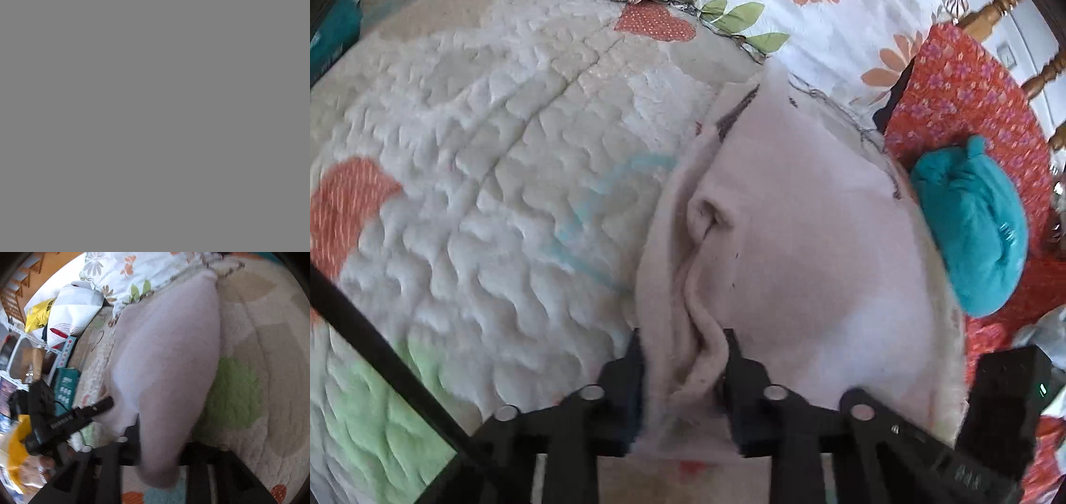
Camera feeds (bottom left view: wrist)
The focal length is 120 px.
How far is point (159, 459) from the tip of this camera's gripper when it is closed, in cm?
5.9

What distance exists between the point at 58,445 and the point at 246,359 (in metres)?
0.26

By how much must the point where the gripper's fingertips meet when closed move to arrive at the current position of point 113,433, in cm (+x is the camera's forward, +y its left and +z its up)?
(5.0, 6.7, -4.4)

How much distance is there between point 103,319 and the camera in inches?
22.39

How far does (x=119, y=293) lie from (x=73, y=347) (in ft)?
1.46

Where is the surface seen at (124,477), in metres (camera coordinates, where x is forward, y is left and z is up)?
(0.136, 0.044, -0.139)

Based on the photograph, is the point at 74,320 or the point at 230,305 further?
the point at 74,320

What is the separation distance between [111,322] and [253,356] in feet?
1.59

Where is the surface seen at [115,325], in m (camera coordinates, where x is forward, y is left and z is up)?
(0.374, 0.136, 0.216)

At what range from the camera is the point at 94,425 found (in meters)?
0.24

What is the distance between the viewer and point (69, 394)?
0.43 meters

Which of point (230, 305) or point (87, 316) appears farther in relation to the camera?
point (87, 316)

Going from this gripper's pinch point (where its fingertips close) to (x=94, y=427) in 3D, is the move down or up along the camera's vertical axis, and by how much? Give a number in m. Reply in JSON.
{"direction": "down", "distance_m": 0.061}

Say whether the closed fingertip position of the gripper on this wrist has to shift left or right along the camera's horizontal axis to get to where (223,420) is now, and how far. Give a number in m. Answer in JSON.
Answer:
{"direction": "right", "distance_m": 0.056}

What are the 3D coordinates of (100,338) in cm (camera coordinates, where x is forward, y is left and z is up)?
(44.5, 22.4, 20.2)

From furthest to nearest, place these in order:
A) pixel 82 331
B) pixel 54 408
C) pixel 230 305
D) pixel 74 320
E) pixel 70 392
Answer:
pixel 82 331 > pixel 74 320 > pixel 70 392 > pixel 54 408 > pixel 230 305

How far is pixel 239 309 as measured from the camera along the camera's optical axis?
0.09 meters

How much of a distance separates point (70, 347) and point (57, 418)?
2.060 feet

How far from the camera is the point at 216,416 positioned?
87 millimetres

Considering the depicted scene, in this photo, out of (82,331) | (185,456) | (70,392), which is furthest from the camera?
(82,331)

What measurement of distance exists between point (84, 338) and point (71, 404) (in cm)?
37.2

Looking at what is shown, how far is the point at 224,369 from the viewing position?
0.09m

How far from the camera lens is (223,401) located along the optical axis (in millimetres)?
86

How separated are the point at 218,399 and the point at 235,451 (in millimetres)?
46

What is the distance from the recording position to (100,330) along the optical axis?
51.6 cm

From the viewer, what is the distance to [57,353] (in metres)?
0.70
